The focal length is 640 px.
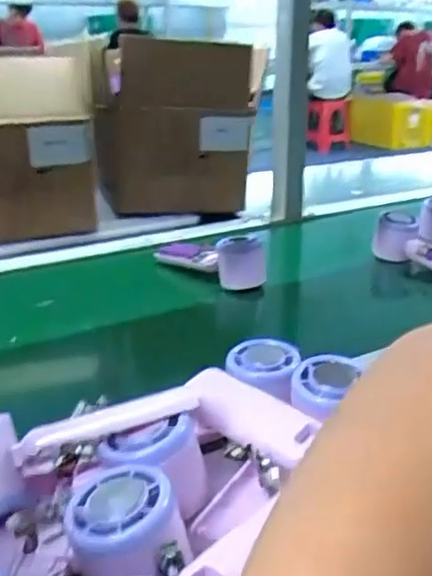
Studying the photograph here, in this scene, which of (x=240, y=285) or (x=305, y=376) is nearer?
(x=305, y=376)

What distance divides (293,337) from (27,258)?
1.194 feet

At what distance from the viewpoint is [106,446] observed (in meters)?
0.37

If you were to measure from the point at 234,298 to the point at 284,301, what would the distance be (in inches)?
2.87

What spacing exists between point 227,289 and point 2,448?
40.6cm

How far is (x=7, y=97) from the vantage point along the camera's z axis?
2.765 ft

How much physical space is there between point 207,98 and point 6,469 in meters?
0.81

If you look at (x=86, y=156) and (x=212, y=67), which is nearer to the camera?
(x=86, y=156)

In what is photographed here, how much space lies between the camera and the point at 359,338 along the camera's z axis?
0.88m

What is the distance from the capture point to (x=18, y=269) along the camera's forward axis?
0.80m

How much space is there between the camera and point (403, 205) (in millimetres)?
1155

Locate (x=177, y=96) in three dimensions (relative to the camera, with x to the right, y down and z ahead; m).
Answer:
(-0.063, -0.309, 1.013)

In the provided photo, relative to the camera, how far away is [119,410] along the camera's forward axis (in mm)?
386

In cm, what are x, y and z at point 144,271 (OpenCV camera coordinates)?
(-9.2, -2.2, 82.0)

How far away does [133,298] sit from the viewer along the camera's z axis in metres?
0.80

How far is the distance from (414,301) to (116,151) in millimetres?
493

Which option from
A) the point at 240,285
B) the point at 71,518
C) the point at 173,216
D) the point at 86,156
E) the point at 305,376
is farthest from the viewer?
the point at 173,216

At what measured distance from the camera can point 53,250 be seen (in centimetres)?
86.3

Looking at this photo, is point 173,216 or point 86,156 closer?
point 86,156

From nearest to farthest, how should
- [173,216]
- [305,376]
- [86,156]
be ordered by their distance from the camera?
1. [305,376]
2. [86,156]
3. [173,216]

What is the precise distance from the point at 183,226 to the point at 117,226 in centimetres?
10.5

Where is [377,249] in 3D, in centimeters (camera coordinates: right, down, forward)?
(21.2, -5.1, 83.2)

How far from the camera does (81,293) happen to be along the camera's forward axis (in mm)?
791
